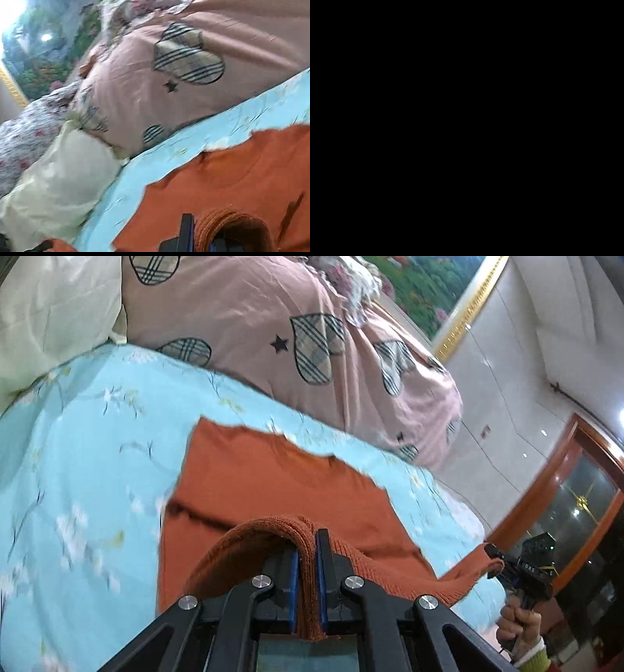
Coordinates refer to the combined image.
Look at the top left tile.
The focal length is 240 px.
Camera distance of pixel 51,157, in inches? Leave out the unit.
34
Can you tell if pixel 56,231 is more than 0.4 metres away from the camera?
Yes.
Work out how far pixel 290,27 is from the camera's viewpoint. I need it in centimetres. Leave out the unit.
47
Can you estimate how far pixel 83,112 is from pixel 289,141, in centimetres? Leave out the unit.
84
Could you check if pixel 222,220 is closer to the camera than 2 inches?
No.
